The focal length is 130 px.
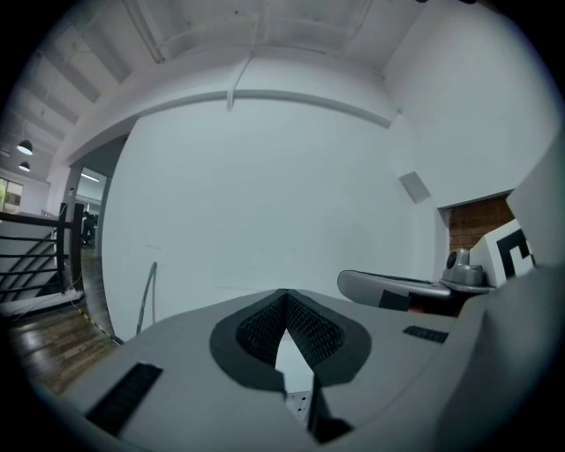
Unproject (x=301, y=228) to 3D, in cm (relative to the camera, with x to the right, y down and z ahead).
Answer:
(8.6, 1.9, 64.6)

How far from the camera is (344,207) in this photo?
674mm

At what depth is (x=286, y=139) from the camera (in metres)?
0.69

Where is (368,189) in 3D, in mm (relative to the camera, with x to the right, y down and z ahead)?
(502, -208, 699)

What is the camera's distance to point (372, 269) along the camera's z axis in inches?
25.71

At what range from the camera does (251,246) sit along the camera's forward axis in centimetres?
62.0

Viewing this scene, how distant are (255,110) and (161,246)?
3.265 feet

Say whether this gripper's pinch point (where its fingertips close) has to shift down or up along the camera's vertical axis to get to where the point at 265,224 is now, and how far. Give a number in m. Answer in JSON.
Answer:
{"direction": "up", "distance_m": 0.052}

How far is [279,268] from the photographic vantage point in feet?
2.03

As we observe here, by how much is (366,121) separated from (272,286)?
4.241ft

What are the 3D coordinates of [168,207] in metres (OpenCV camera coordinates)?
(-0.645, -0.092, 0.603)

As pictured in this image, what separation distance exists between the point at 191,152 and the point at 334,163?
0.84 meters

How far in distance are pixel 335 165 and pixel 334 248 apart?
1.522ft

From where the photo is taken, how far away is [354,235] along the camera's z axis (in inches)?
26.14

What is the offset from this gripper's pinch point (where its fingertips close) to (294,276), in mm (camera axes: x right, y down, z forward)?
(43, 202, 511)

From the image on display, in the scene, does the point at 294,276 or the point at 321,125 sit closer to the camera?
the point at 294,276

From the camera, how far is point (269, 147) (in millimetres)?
675

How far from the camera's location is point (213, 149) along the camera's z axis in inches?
25.62

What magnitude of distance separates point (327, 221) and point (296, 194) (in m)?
0.21

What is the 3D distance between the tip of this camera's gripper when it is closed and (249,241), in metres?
0.54

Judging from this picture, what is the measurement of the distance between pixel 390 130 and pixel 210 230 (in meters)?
1.47

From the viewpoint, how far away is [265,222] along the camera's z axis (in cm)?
63.6

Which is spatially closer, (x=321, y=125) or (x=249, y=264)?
(x=249, y=264)

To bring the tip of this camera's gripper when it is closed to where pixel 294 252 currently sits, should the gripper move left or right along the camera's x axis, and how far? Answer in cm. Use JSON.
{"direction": "right", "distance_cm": 4.3}
